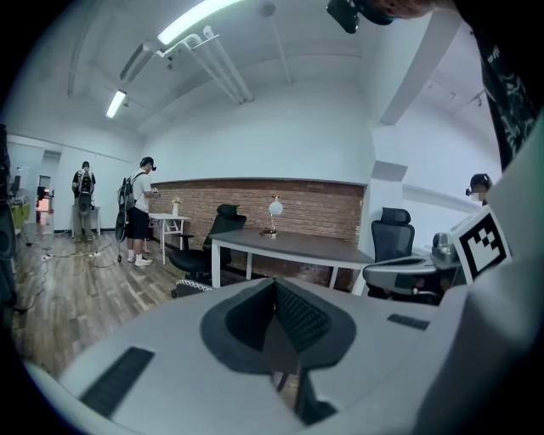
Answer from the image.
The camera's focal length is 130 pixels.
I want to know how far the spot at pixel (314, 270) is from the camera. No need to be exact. I'd say 1.5 metres.
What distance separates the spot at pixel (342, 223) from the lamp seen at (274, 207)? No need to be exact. 0.9 metres or so.
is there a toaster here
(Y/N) N
